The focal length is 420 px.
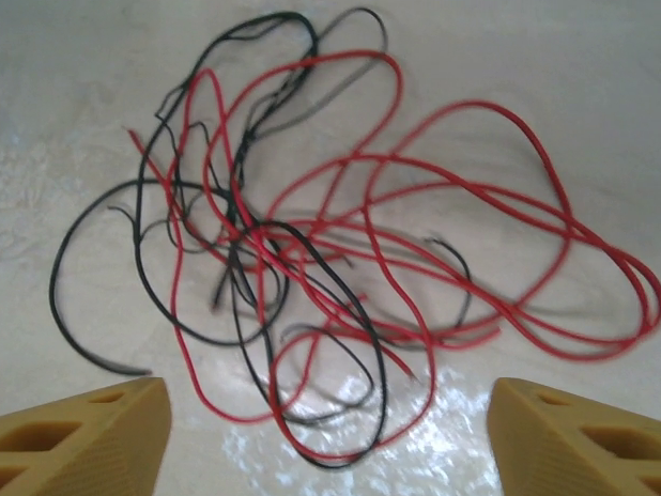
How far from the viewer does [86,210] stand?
0.279 meters

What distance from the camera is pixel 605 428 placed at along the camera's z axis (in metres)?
0.072

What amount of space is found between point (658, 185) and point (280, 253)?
0.625 ft

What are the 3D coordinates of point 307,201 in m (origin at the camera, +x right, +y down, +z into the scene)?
(-0.013, -0.027, 0.240)

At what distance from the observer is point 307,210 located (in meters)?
0.240

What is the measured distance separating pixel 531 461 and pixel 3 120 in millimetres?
373

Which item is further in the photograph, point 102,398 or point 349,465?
point 349,465

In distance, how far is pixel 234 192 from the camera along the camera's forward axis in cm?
23.3

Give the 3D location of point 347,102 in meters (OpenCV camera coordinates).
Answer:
(0.009, -0.081, 0.234)

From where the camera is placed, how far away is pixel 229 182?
243mm

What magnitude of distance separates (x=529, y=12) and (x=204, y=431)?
11.65 inches

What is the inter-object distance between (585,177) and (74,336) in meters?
0.323

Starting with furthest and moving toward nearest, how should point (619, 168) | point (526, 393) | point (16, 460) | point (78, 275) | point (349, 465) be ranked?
point (78, 275)
point (349, 465)
point (619, 168)
point (526, 393)
point (16, 460)

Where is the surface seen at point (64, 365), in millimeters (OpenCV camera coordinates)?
(-183, 80, 285)

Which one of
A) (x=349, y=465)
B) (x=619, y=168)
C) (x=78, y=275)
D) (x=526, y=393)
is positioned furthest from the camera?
(x=78, y=275)

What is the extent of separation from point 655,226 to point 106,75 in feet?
1.074

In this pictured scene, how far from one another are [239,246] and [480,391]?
154 millimetres

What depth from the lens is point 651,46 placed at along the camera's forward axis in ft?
0.648

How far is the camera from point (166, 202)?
263mm

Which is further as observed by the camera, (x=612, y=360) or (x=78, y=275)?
(x=78, y=275)

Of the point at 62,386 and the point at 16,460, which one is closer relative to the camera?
the point at 16,460

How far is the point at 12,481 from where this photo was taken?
56 millimetres

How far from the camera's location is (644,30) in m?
0.198
